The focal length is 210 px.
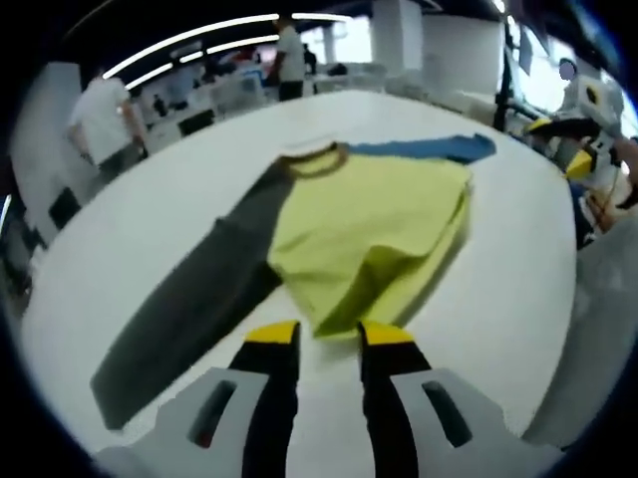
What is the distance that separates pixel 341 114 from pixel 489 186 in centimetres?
50.0

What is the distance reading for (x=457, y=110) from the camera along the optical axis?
3.25 meters

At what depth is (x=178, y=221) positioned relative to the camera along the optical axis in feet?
0.90

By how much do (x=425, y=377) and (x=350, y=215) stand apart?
20.3 centimetres

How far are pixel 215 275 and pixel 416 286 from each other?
0.629 feet

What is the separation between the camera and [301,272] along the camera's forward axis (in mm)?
176

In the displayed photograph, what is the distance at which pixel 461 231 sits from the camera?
219 mm

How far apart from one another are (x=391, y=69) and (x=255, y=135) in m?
4.21

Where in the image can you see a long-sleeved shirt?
(369, 239)

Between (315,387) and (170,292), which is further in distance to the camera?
(170,292)

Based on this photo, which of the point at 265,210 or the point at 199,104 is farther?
the point at 199,104

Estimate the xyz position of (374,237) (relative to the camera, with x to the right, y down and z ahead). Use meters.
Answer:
(0.048, 0.003, 0.214)

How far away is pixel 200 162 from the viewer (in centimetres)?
43.3

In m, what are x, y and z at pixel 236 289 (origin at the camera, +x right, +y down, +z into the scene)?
(-0.087, 0.052, 0.184)

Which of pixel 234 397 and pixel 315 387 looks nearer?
pixel 234 397

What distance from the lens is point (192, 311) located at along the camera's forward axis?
0.17 meters

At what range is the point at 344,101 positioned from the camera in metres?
0.77

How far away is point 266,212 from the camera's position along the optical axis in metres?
0.26
